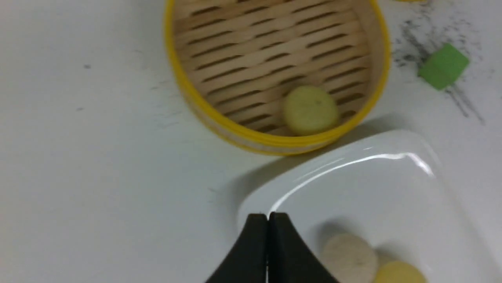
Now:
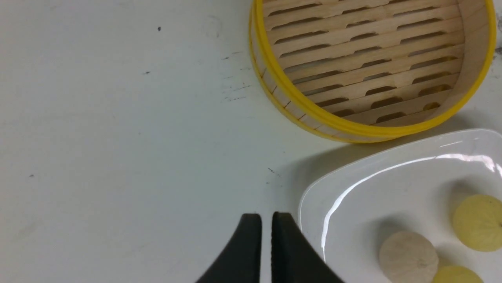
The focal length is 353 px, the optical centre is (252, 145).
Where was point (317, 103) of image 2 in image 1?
[241, 121]
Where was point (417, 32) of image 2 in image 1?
[327, 48]
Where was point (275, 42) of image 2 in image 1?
[196, 69]
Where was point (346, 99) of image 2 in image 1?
[269, 115]
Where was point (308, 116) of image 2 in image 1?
[234, 136]
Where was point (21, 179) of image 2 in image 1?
out of view
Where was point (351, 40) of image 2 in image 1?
[266, 61]
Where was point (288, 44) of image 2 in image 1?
[208, 71]
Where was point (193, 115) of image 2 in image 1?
[126, 147]
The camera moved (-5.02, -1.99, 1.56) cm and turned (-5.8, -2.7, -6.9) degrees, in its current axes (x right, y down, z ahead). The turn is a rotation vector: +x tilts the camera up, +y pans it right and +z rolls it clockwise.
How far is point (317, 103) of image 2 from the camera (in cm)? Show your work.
Same point in image 1: (241, 121)
Lens distortion: small
Without the rotation = (241, 121) rotated by (5.8, 2.7, 6.9) degrees = (263, 85)
Parallax in x = 263 - 317 = -54 px
Pixels from centre = 263 - 252 = 11 px
Depth = (focal length * move right - pixels from centre * move ahead) / parallax = (353 * (-5.02) - 11 * 1.56) / (-54) = (-1772.06 - 17.16) / (-54) = -1789.22 / (-54) = 33.1 cm
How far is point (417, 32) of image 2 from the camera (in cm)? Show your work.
Same point in image 1: (327, 48)
Lens distortion: small
Without the rotation = (327, 48) rotated by (5.8, 2.7, 6.9) degrees = (361, 18)
Parallax in x = 361 - 417 = -56 px
Pixels from centre = 361 - 252 = 109 px
Depth = (focal length * move right - pixels from centre * move ahead) / parallax = (353 * (-5.02) - 109 * 1.56) / (-56) = (-1772.06 - 170.04) / (-56) = -1942.1 / (-56) = 34.7 cm
